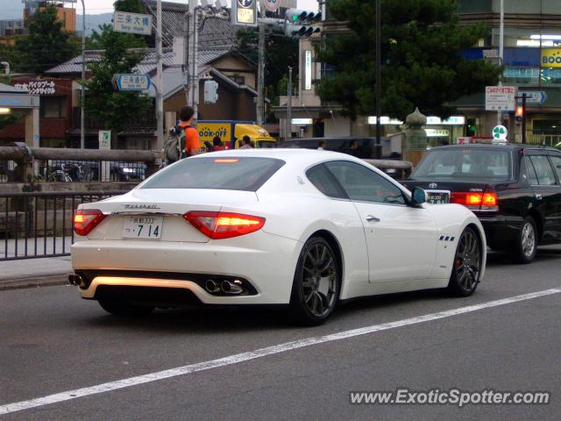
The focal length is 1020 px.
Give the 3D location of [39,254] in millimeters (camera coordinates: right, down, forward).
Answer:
(-2958, 542, 12531)

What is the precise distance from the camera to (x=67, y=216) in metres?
12.8

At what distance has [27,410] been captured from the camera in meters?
5.58

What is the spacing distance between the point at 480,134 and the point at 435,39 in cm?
1219

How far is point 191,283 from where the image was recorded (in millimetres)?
7680

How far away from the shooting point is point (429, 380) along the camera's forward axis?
21.2ft

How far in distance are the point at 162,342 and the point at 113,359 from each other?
0.71 metres

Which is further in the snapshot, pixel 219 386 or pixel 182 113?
pixel 182 113

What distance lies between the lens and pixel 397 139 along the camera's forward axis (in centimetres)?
3312

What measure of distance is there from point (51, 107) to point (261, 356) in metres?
68.7

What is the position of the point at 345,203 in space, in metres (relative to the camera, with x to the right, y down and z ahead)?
(0.56, -0.06, 8.74)

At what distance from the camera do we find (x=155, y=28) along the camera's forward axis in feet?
138

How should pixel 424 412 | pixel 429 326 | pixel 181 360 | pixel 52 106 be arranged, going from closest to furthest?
pixel 424 412
pixel 181 360
pixel 429 326
pixel 52 106

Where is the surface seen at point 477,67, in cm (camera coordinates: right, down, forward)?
(785, -568, 4078)

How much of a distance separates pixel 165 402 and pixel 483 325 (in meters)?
3.60

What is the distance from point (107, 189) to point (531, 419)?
500 inches

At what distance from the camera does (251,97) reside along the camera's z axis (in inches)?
2837

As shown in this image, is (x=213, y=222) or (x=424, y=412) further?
(x=213, y=222)

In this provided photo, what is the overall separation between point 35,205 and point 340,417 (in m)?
7.58

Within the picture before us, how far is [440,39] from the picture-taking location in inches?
1572

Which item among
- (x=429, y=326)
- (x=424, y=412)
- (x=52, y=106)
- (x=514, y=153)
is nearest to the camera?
(x=424, y=412)

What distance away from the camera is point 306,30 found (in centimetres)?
3247
